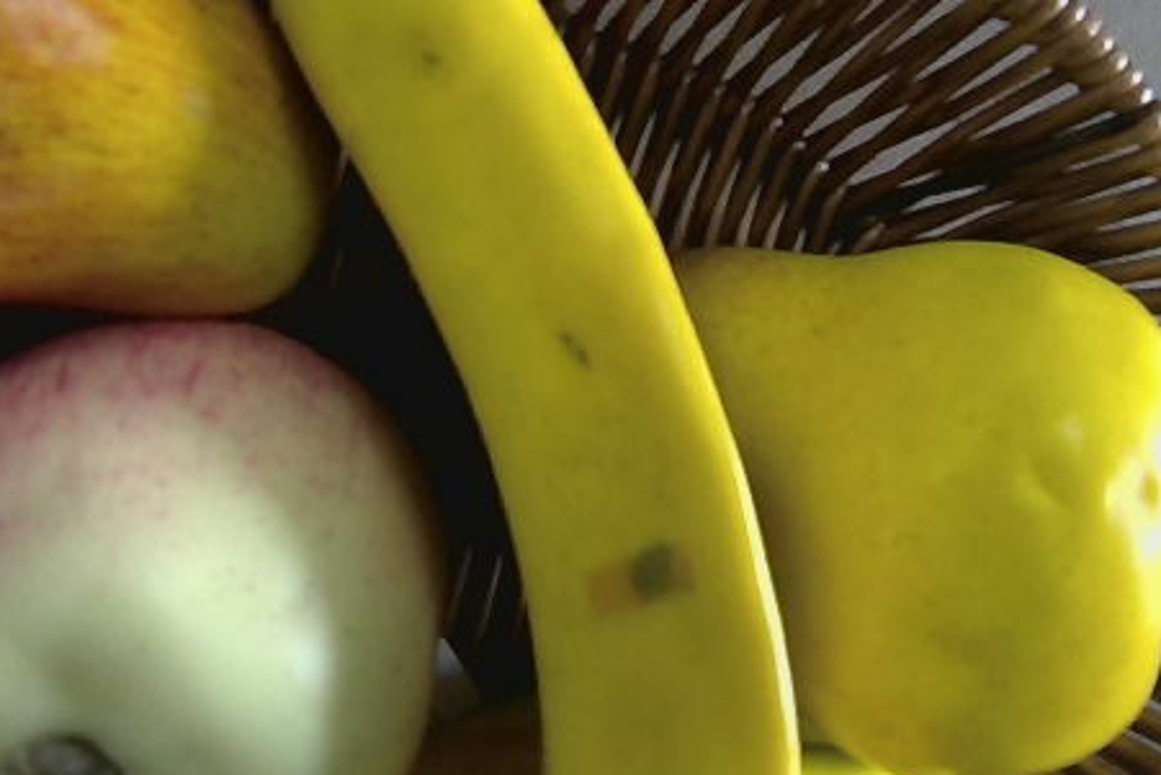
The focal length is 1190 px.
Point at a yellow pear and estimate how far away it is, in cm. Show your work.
Pixel: (974, 505)
Edge pixels: (916, 249), (1062, 767)
Apparent size = sqrt((1062 - 916)**2 + (767 - 249)**2) = 538 px
Actual size ~ 7.1 cm
Distance from the camera = focal length * actual size / apparent size = 1190 * 7.1 / 538 = 15.7 cm
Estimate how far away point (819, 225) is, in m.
0.208
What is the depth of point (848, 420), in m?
0.155
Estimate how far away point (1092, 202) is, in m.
0.186
